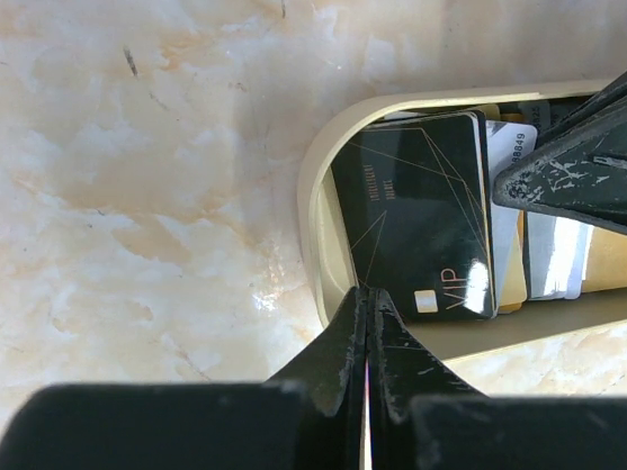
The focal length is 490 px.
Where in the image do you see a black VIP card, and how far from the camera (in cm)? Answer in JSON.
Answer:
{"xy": [417, 210], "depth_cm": 18.1}

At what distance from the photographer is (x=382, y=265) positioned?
19.5 cm

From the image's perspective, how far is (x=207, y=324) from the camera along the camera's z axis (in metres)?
0.21

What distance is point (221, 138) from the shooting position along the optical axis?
0.615ft

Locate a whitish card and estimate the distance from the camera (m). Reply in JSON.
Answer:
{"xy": [508, 147], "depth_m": 0.166}

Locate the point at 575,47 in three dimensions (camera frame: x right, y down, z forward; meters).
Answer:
(0.113, -0.081, 0.197)

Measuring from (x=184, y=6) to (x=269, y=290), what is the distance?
112 millimetres

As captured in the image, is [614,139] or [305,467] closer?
[305,467]

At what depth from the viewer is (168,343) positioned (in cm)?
21.1

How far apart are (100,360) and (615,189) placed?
20.5 centimetres

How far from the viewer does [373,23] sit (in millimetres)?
182

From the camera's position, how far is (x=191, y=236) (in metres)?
0.20

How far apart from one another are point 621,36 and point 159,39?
19.0 centimetres

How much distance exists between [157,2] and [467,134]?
0.12 metres

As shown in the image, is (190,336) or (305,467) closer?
(305,467)

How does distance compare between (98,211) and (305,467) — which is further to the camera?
(98,211)

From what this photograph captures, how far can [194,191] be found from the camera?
0.631 feet

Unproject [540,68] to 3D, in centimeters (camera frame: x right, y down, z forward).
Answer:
(9.7, -7.2, 19.8)

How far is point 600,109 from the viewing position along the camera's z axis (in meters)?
0.15
